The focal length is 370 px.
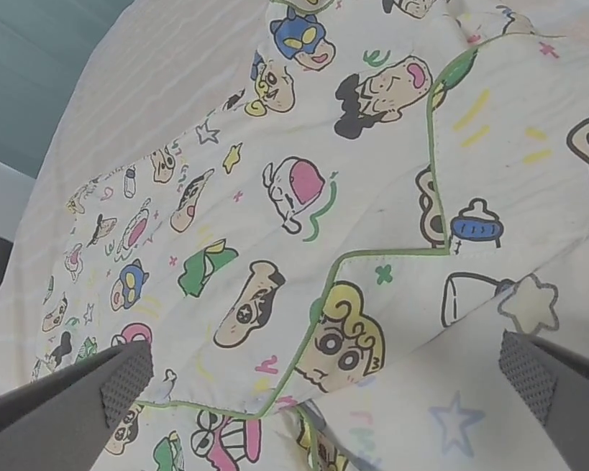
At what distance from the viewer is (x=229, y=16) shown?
39.7 cm

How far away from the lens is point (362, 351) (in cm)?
15.0

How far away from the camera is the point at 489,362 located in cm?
11.7

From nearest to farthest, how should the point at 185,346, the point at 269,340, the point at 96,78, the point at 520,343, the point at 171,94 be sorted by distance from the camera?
the point at 520,343 → the point at 269,340 → the point at 185,346 → the point at 171,94 → the point at 96,78

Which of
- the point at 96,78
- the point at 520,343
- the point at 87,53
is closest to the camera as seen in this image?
the point at 520,343

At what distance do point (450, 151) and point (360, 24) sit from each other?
0.126m

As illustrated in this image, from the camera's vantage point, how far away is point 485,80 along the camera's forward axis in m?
0.105

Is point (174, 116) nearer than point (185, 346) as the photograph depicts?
No

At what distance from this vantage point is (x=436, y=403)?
0.423 ft

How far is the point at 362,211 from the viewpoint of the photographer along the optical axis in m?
0.167

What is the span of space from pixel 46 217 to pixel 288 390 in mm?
685

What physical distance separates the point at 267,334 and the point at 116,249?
246mm

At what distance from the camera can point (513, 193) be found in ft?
0.364

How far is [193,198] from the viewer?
0.910 ft

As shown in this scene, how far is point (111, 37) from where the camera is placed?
3.396ft

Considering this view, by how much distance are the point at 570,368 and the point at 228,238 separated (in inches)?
7.76

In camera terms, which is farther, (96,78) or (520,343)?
(96,78)

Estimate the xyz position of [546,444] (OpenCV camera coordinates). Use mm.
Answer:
(74, 67, 94)

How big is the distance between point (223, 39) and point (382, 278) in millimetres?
350

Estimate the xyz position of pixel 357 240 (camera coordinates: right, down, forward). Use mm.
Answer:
(27, 3, 158)

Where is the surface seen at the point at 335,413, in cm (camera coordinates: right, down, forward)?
(1.7, 7.8, 15.8)

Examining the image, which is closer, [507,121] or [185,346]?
[507,121]
